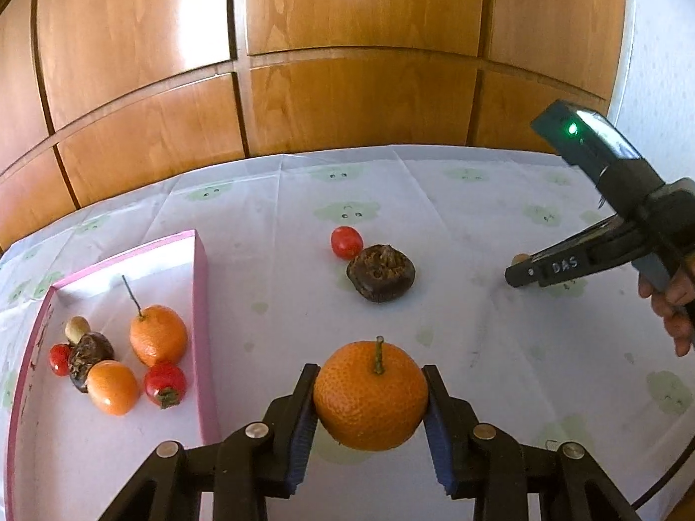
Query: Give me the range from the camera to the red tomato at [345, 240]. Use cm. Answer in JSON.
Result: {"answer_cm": 24.5}
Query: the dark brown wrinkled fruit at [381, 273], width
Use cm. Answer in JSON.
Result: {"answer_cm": 4.4}
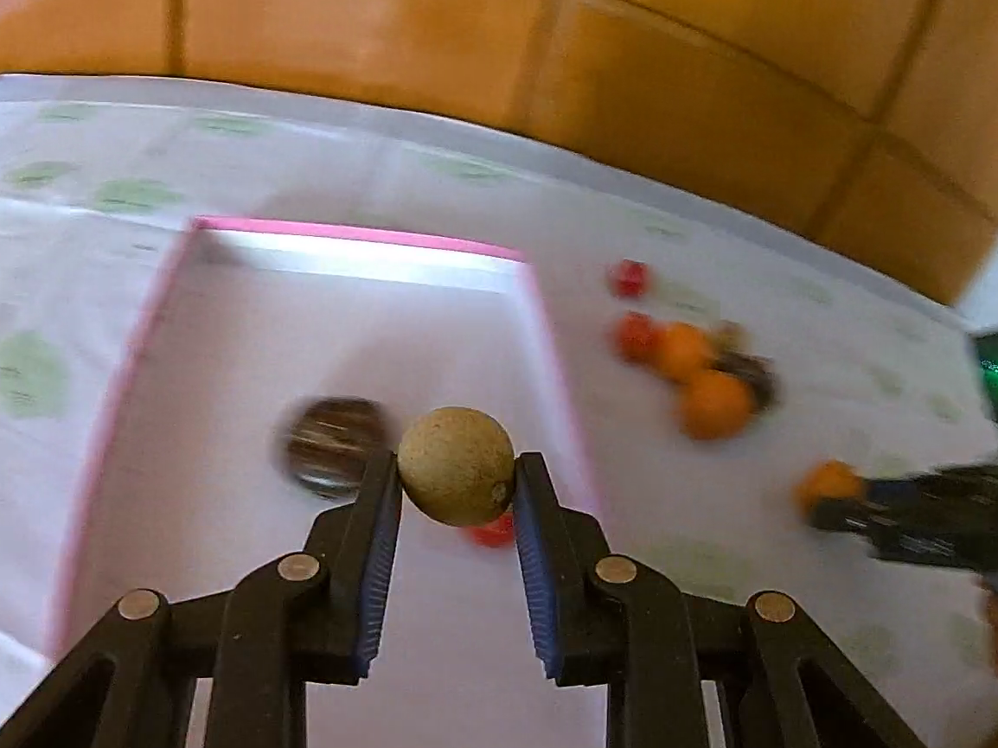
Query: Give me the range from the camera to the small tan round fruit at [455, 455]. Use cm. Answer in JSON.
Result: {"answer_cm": 10.5}
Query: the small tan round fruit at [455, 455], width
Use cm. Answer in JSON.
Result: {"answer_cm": 2.4}
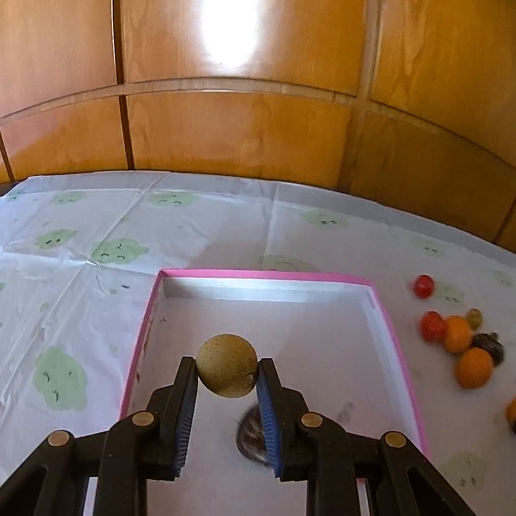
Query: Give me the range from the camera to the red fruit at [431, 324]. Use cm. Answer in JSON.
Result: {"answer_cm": 21.0}
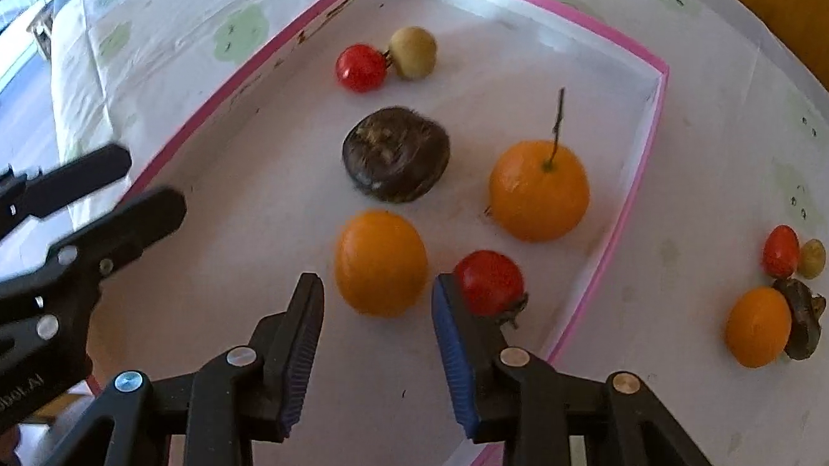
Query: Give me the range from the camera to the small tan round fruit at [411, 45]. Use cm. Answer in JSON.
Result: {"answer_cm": 18.3}
